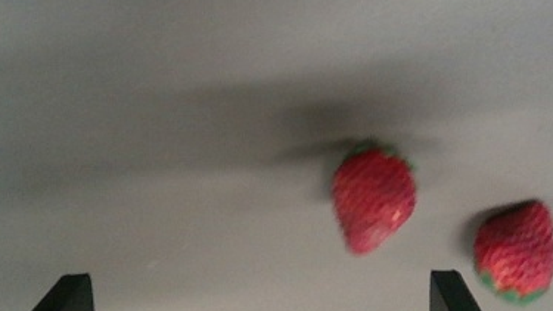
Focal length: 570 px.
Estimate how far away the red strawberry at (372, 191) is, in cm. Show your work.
Real size: about 3.3 cm
Opposite edges: (339, 224), (405, 159)
Size in the image = sqrt((405 - 339)^2 + (224 - 159)^2) = 93 px
Distance from the camera = focal length * real size / size in the image = 570 * 3.3 / 93 = 20.2 cm
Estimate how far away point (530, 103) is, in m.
0.202
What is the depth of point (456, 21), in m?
0.185
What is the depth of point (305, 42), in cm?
18.9
